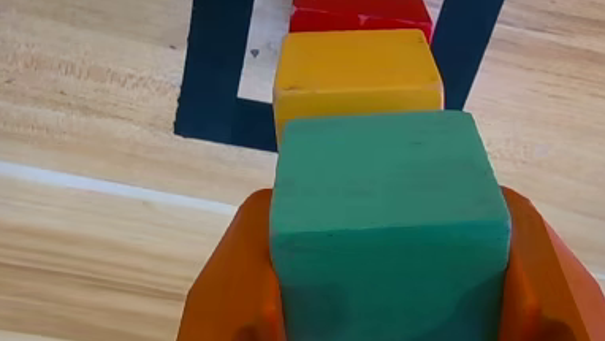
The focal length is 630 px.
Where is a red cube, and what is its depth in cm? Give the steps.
Position in the image: (330, 3)
Opposite edges: (293, 2), (426, 11)
Span in pixels = sqrt((426 - 293)^2 + (11 - 2)^2) = 133 px
Real span: about 4.0 cm
Distance from the camera = focal length * real span / span in pixels = 630 * 4.0 / 133 = 18.9 cm
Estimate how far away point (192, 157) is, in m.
0.238
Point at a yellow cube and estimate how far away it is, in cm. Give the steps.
Position in the image: (357, 70)
Opposite edges: (275, 88), (432, 59)
Span in pixels = sqrt((432 - 275)^2 + (88 - 59)^2) = 160 px
Real span: about 3.9 cm
Distance from the camera = focal length * real span / span in pixels = 630 * 3.9 / 160 = 15.4 cm
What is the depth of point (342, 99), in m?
0.141
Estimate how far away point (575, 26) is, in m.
0.215
